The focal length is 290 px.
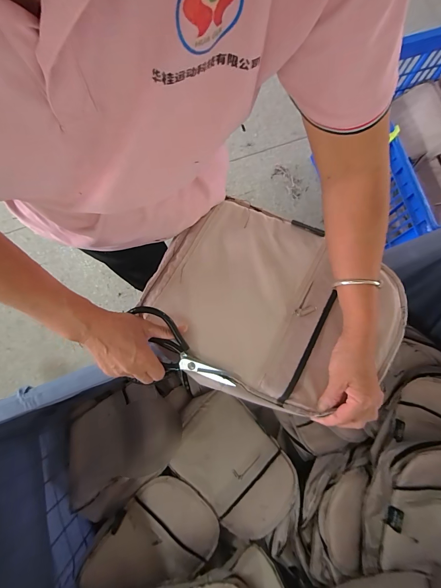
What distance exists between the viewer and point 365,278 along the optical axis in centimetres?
37.0

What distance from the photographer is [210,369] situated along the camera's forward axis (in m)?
0.426

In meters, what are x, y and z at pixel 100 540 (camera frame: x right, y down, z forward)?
(-0.322, 0.663, 0.783)

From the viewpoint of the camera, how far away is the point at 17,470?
713mm

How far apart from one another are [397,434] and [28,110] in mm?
973

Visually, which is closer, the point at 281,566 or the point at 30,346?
the point at 281,566

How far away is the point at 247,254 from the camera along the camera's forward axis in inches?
18.91

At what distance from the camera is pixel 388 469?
0.749 m

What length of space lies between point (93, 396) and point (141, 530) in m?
0.409

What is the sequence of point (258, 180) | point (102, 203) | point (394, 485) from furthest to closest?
point (258, 180) > point (394, 485) > point (102, 203)

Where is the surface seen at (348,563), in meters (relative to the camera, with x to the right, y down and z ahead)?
(0.343, 0.719, 0.776)

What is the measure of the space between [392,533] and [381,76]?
3.187 feet

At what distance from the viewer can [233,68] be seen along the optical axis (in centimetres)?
21.1

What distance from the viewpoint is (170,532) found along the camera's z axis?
822 mm

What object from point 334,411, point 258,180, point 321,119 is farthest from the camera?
point 258,180

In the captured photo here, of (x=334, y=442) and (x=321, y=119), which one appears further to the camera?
(x=334, y=442)

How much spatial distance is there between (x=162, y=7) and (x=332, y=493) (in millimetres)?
1017

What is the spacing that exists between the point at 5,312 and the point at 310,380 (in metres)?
1.269

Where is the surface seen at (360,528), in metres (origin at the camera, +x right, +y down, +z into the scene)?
(0.382, 0.638, 0.792)

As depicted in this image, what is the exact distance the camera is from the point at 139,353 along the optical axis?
38.3 centimetres

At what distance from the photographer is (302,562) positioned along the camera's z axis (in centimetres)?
81.0

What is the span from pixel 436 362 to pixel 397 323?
484mm
